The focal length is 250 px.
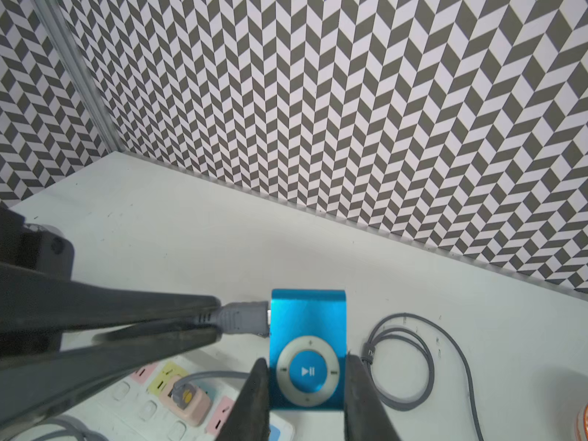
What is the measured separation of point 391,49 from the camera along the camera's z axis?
0.352m

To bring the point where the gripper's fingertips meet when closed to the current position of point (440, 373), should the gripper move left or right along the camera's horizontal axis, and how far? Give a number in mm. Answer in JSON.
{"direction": "right", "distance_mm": 210}

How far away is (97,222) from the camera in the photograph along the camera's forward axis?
498mm

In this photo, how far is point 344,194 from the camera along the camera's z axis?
51.4 centimetres

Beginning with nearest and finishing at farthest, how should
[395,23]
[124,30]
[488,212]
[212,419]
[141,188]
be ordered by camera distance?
[212,419]
[395,23]
[488,212]
[124,30]
[141,188]

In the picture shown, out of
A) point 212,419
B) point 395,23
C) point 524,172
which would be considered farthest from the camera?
point 524,172

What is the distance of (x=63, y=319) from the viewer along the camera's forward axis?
0.229 feet

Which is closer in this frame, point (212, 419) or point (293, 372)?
point (293, 372)

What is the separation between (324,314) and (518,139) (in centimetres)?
42.6

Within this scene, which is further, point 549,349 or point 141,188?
point 141,188

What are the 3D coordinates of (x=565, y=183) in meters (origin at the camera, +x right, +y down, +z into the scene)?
(0.392, -0.049, 0.367)

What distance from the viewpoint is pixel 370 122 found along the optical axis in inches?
16.42

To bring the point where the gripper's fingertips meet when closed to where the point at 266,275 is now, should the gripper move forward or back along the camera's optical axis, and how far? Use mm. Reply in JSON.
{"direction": "forward", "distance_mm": 356}

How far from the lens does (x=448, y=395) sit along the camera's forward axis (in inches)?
13.27

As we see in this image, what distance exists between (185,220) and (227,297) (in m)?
0.213

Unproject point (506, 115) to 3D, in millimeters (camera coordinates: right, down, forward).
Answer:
(289, -133, 349)

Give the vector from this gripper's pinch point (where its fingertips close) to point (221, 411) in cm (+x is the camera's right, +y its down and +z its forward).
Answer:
(-9.0, 15.8, 19.1)

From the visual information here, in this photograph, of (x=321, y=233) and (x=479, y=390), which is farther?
(x=321, y=233)

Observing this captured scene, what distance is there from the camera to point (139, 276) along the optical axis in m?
0.417

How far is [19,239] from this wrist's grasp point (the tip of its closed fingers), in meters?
0.130

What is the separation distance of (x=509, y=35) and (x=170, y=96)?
1.861ft

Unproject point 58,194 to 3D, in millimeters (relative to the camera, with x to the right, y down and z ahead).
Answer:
(-535, -55, 547)

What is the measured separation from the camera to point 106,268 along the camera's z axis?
0.423 metres

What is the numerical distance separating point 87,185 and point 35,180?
11.2 centimetres

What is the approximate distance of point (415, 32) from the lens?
33.3 centimetres

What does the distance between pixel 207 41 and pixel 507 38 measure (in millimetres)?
431
